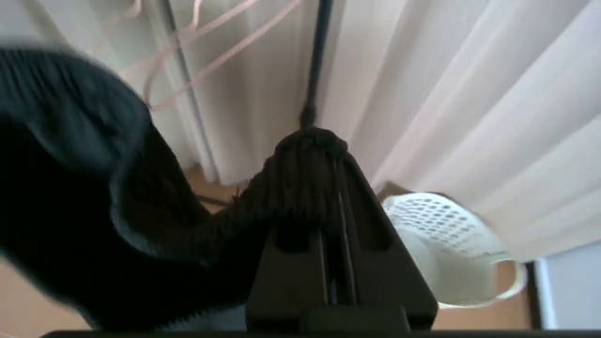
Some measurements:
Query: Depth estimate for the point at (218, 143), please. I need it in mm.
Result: 1115mm
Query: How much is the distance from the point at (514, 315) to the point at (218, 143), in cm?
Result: 137.9cm
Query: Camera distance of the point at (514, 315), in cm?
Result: 123.8cm
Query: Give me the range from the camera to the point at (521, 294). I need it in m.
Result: 1.281m
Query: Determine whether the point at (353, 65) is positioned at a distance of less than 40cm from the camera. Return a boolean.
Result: false
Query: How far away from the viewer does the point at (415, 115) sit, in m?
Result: 0.760m
